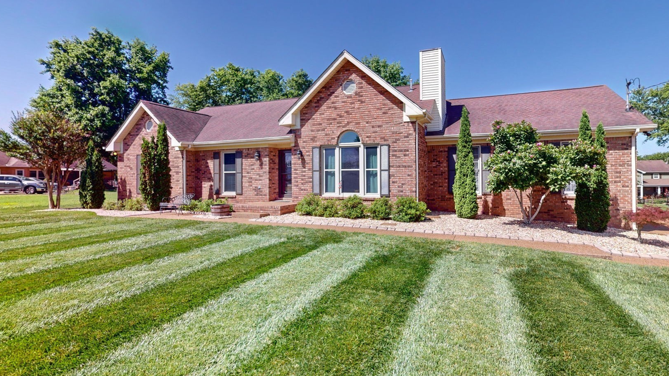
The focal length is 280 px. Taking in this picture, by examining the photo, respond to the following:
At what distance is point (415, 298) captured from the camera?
413 centimetres

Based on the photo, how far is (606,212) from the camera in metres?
7.92

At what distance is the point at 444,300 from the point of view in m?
4.03

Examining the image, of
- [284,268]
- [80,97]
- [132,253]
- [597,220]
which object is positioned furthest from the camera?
[80,97]

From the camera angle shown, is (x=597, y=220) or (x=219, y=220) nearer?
(x=597, y=220)

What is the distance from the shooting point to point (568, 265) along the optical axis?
5.23m

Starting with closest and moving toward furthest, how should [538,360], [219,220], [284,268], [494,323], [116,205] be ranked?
[538,360] < [494,323] < [284,268] < [219,220] < [116,205]

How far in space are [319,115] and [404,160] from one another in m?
4.05

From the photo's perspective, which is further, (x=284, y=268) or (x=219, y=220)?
(x=219, y=220)

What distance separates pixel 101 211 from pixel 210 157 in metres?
5.22

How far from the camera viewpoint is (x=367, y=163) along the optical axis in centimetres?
1127

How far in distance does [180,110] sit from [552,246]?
18.6 metres

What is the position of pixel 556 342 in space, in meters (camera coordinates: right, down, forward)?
(2.44, 1.68, 2.93)

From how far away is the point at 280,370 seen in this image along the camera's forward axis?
2.79 metres

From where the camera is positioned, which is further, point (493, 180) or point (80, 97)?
point (80, 97)

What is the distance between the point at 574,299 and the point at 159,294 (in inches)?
237

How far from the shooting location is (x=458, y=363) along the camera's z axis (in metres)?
2.74

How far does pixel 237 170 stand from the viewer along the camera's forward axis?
14419 millimetres

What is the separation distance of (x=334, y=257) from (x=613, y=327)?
450 cm

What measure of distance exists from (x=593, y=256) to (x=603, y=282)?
6.40ft

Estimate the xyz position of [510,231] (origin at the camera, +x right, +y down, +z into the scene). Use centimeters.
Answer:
(537, 131, 810)

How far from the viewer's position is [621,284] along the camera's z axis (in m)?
4.31

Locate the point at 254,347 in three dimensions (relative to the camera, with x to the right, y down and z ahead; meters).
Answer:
(-0.78, 1.63, 3.17)
